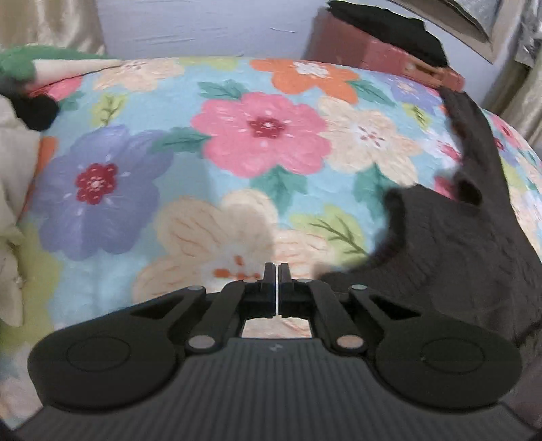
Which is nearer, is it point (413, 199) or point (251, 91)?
point (413, 199)

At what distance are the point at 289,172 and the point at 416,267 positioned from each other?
153 mm

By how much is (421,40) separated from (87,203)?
0.776 m

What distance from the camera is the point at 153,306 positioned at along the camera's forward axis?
7.9cm

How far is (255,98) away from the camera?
0.315m

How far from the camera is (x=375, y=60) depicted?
469 mm

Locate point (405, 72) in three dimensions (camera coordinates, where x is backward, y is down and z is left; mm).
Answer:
(-503, -354, -334)

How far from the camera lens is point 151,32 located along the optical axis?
52.0 centimetres

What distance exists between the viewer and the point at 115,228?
7.20 inches

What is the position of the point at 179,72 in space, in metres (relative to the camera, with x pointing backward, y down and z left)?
(-0.319, -0.209, 0.142)

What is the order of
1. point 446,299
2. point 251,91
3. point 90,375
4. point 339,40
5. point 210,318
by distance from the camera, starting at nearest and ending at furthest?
point 90,375 < point 210,318 < point 446,299 < point 251,91 < point 339,40

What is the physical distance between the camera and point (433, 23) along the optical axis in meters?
0.605

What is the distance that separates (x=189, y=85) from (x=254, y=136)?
135mm

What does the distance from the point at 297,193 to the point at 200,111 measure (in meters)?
0.157

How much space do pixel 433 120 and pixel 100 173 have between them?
0.520 meters

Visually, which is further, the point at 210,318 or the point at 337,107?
the point at 337,107

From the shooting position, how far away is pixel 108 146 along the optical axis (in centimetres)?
22.2

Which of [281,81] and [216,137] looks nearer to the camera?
[216,137]

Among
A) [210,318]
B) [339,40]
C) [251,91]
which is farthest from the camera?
[339,40]

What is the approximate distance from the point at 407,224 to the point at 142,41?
784mm

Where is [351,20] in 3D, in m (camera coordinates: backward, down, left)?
(-0.481, -0.485, -0.196)

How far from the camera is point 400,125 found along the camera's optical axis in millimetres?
346

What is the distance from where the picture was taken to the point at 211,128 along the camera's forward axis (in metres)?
0.267
